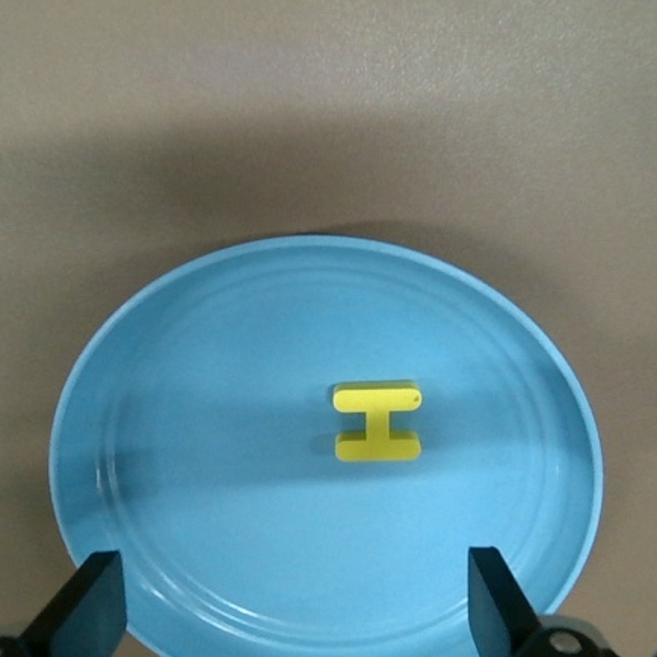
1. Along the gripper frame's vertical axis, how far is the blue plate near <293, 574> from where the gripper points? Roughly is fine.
5 centimeters down
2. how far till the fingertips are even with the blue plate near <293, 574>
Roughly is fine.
8 centimeters
